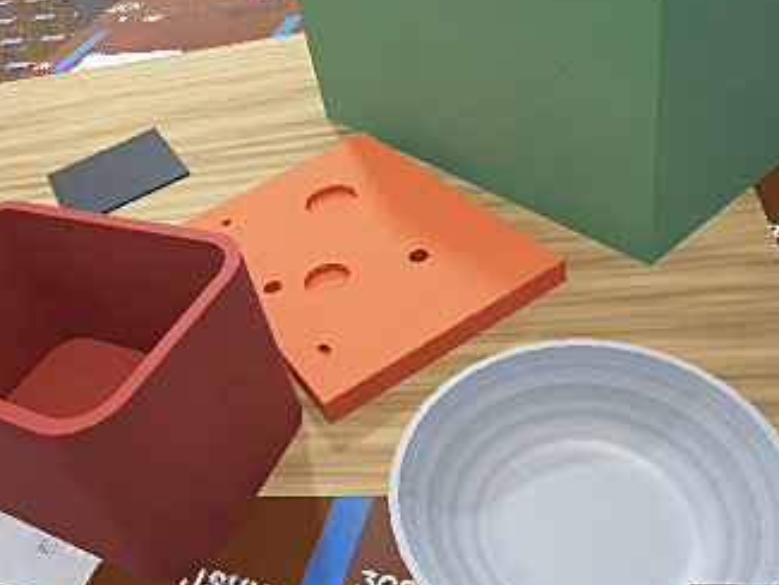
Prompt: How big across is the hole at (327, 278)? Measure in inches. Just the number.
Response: 0.9

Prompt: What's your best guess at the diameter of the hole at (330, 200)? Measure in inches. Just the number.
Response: 1.1

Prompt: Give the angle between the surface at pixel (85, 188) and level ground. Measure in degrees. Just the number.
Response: 0

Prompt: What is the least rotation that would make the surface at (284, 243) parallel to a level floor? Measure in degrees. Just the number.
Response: 0

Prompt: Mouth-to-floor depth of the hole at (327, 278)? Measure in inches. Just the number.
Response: 0.2

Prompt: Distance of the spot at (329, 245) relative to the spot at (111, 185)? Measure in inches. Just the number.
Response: 7.6

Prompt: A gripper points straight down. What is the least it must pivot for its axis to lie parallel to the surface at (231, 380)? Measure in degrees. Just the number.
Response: 0

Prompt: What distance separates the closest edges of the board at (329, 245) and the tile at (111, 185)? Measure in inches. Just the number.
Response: 2.7

